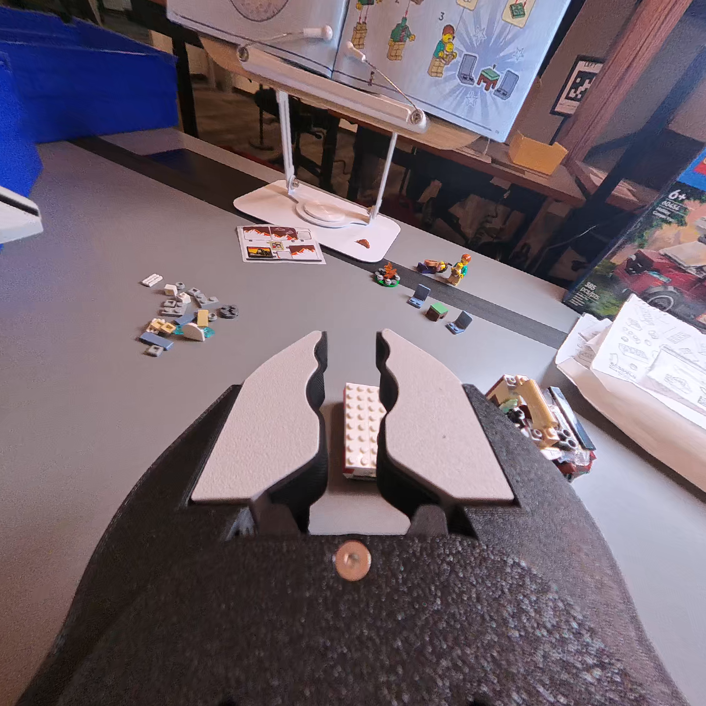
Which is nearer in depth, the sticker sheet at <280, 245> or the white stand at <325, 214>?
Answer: sticker sheet
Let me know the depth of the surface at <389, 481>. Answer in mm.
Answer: 72
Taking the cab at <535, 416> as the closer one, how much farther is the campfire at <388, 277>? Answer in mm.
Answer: 183
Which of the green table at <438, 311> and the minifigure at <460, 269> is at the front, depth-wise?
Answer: green table
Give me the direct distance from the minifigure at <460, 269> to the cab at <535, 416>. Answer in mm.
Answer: 257
